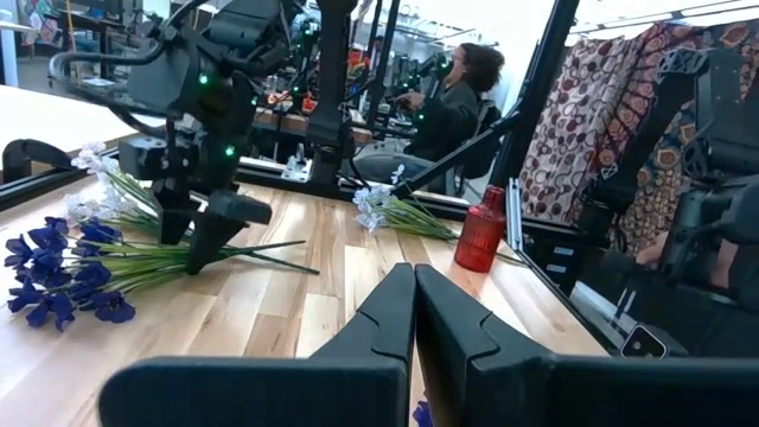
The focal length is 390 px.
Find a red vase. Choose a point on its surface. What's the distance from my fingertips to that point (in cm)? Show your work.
Where the fingertips would meet: at (417, 283), depth ≈ 11.0 cm
Red vase: at (483, 230), depth ≈ 54.7 cm
Forward = object depth − fingertip depth = 54.7 − 11.0 = 43.7 cm
Right of the fingertips ≈ 13.4 cm
Down from the fingertips ≈ 0.1 cm
Distance = √(forward² + right² + down²) = √(43.7² + 13.4² + 0.1²) = 45.7 cm
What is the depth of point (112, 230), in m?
0.383
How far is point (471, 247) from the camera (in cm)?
56.2
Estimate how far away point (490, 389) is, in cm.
5.3
